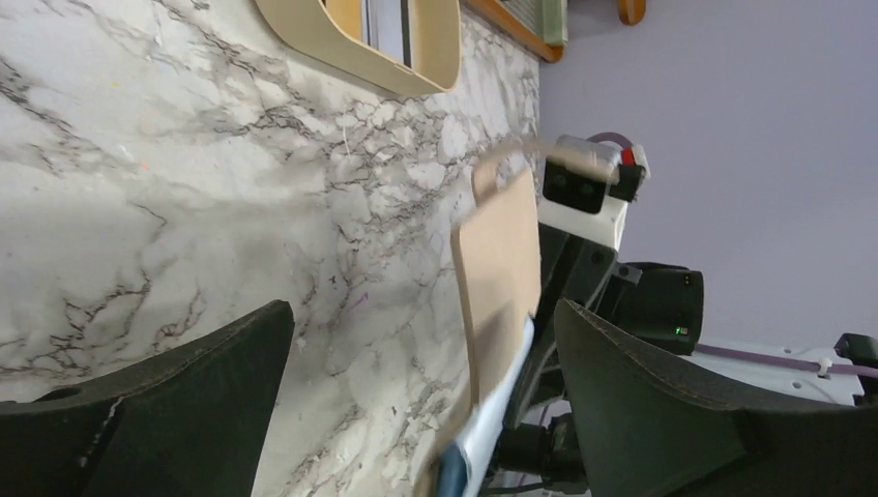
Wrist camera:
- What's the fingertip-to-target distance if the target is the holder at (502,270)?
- about 0.039 m
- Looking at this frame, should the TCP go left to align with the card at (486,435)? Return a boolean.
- false
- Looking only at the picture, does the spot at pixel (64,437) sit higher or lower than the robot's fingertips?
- lower
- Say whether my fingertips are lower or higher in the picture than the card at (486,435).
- higher
